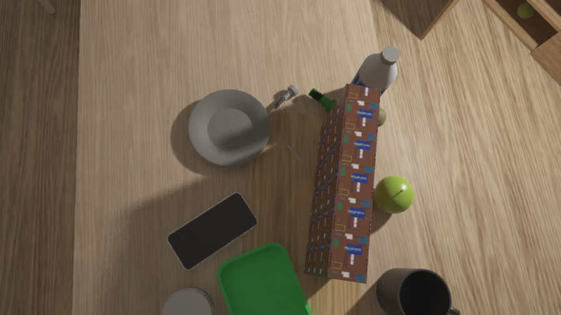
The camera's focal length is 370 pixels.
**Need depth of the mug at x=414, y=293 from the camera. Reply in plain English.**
Measured from the camera, the mug at x=414, y=293 is 0.688 m away.

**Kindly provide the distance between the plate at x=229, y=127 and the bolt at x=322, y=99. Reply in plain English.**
The real-world distance between the plate at x=229, y=127 and the bolt at x=322, y=99 is approximately 0.195 m.

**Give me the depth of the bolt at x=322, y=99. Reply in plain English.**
Measured from the camera, the bolt at x=322, y=99 is 0.752 m away.

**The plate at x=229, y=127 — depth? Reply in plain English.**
The plate at x=229, y=127 is at a depth of 0.738 m.

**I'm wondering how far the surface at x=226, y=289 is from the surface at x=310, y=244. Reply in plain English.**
Going straight from the surface at x=310, y=244 to the surface at x=226, y=289 covers 0.167 m.

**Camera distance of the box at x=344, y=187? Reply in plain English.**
From the viewpoint of this photo, the box at x=344, y=187 is 0.531 m away.

